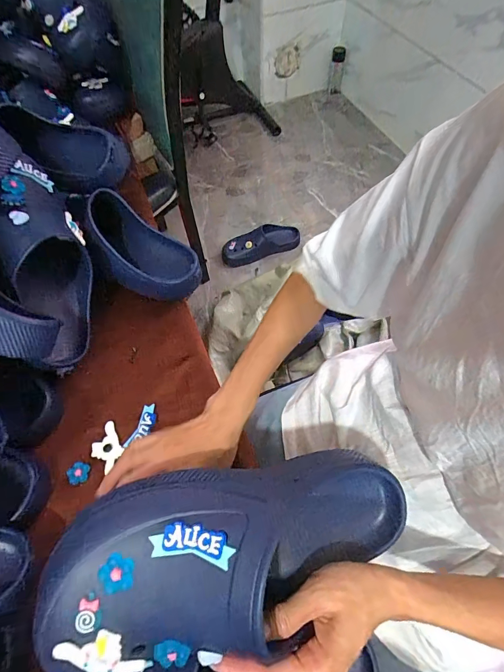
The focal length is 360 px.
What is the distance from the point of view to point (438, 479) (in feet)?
1.297

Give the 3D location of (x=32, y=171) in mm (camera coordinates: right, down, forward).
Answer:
(-288, -216, 475)

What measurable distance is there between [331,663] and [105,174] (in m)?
0.622

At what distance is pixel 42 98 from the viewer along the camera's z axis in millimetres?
756

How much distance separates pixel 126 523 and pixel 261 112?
2.041 metres

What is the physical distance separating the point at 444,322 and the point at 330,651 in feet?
0.849

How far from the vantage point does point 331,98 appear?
1.990 metres

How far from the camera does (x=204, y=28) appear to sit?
1.360 meters

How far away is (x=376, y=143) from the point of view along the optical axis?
1.689 m

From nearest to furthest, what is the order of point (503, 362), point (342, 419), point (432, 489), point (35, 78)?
point (503, 362) → point (432, 489) → point (342, 419) → point (35, 78)

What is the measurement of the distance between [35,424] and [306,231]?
1.298 m

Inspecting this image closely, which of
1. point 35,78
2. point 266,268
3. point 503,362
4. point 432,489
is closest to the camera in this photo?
point 503,362

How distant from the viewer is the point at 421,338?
13.33 inches

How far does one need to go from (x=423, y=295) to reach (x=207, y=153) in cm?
168.0

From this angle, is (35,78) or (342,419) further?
(35,78)

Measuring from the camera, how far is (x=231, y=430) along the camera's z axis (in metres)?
0.409

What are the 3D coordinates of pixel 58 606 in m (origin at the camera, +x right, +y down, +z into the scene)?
(-0.137, 0.192, 0.263)

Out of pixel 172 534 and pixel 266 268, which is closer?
pixel 172 534

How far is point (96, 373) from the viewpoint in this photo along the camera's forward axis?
491mm

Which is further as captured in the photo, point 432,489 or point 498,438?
point 432,489

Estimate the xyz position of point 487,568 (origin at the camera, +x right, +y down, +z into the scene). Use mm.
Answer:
(237, 235, 370)

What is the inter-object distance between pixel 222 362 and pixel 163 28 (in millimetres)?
804

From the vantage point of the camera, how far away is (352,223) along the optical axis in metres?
0.369
